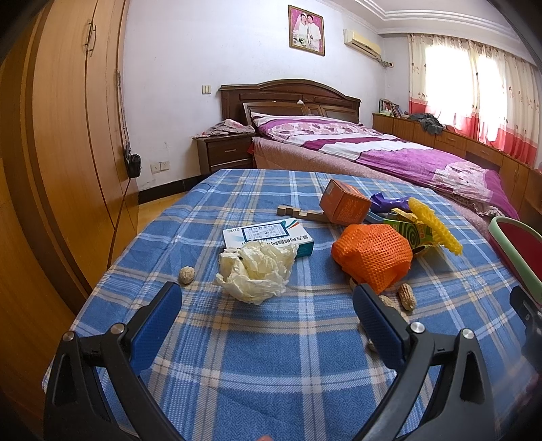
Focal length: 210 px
Question: Now find how far point (175, 161) is from point (297, 150).
[a] 1.2 metres
[b] 0.7 metres
Answer: a

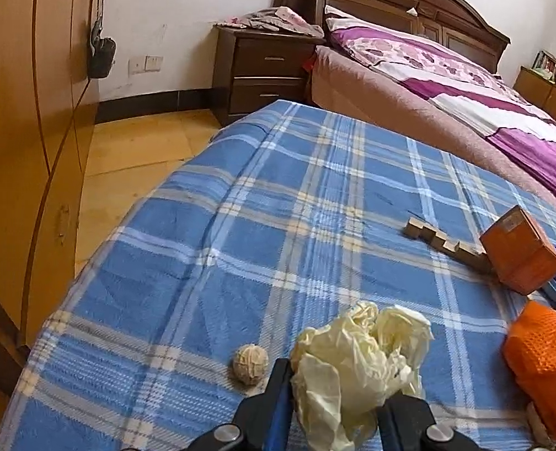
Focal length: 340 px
Question: Now find how far the crumpled cream paper wad at (359, 359) is from point (267, 288). Give it in m. Round it.
Answer: 0.1 metres.

